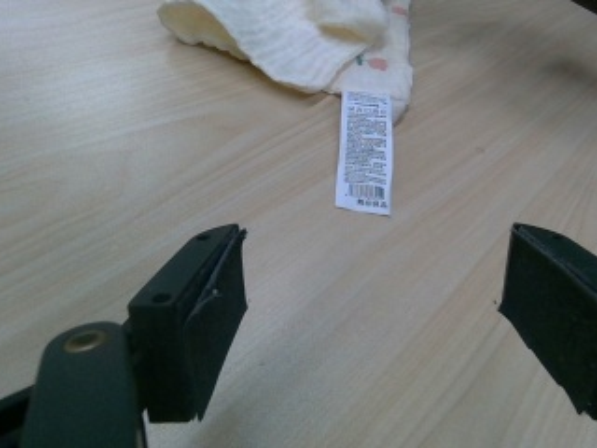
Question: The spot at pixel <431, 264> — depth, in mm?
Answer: approximately 184 mm

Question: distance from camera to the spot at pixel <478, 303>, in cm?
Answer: approximately 17.6 cm

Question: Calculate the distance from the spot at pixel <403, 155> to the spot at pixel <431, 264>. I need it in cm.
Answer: approximately 7.2 cm

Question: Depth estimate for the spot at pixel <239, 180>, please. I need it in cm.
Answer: approximately 19.4 cm

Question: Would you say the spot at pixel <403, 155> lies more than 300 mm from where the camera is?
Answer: no

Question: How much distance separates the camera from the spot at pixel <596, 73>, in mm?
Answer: approximately 352 mm

